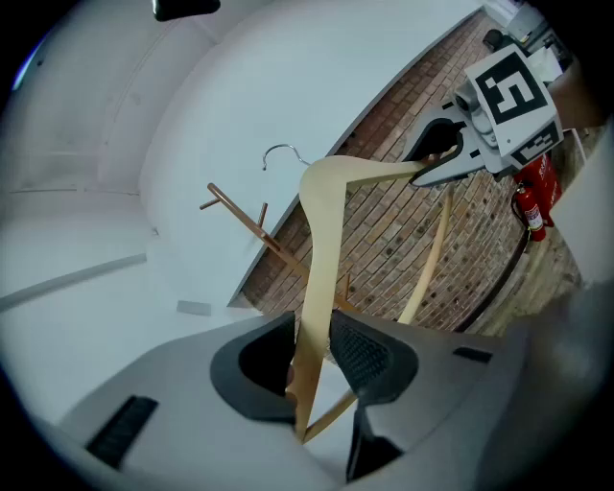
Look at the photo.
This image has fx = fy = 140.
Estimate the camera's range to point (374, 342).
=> Close to 5 cm.
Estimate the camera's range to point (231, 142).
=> Close to 59 cm.
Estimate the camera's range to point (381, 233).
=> Close to 66 cm.
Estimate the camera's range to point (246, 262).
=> Close to 70 cm.
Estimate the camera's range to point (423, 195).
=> Close to 57 cm.
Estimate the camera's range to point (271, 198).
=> Close to 60 cm.
